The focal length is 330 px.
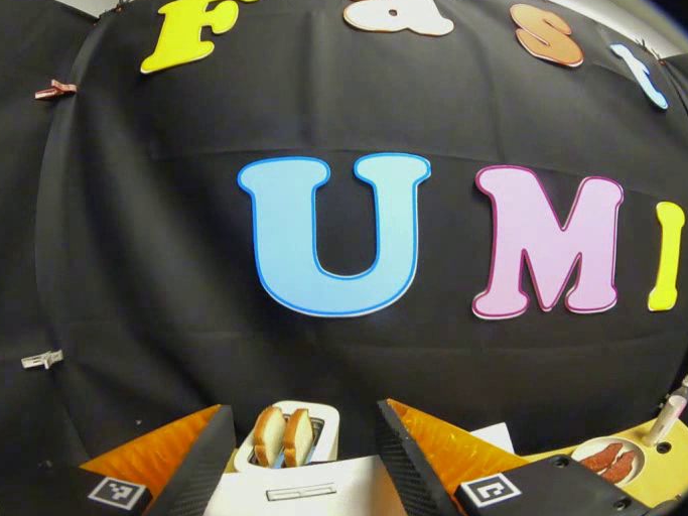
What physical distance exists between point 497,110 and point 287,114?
1.295ft

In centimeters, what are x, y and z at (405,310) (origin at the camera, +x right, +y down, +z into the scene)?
(10.6, 10.1, 53.6)

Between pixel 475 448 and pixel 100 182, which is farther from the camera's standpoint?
pixel 100 182

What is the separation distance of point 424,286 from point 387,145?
27.9 cm

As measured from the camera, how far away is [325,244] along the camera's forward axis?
540mm

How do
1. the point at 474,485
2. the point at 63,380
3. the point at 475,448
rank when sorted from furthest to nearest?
the point at 63,380 > the point at 475,448 > the point at 474,485

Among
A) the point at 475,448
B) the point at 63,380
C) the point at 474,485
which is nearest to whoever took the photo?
the point at 474,485

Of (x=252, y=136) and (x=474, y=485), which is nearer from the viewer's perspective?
(x=474, y=485)

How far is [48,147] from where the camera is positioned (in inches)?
18.72

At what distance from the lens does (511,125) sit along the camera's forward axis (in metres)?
0.505

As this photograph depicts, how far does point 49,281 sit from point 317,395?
645 mm

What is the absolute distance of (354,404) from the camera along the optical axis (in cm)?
54.7

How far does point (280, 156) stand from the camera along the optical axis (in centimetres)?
53.2

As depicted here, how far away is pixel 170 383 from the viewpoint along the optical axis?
1.828 ft

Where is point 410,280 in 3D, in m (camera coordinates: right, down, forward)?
(0.113, 0.042, 0.534)

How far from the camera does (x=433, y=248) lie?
53.1 cm

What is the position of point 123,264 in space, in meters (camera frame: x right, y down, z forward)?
(-0.440, 0.010, 0.536)

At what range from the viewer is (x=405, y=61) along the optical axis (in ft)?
1.661

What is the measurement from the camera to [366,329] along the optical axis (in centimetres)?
53.9

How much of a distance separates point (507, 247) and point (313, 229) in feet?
1.128

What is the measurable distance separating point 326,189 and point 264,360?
1.195 ft

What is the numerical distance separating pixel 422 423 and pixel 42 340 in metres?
0.778
